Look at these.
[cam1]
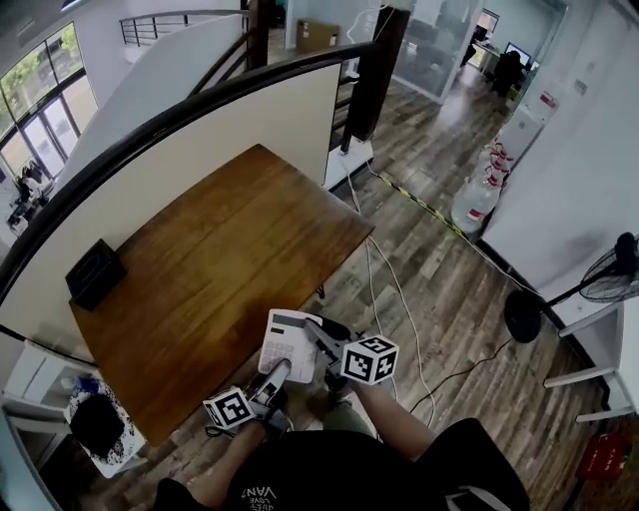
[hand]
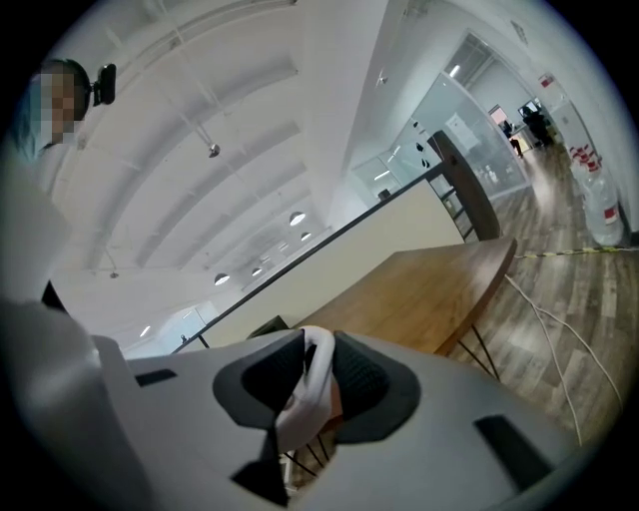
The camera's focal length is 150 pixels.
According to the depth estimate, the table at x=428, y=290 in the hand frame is 1.0 ft from the camera.
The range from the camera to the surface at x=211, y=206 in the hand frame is 10.3 ft.
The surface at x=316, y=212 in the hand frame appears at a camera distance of 18.8 ft.
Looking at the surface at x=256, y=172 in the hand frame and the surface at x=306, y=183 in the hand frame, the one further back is the surface at x=306, y=183 in the hand frame.
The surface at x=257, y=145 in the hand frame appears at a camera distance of 8.7 ft.
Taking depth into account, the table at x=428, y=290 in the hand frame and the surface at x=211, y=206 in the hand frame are 14.1 ft apart.
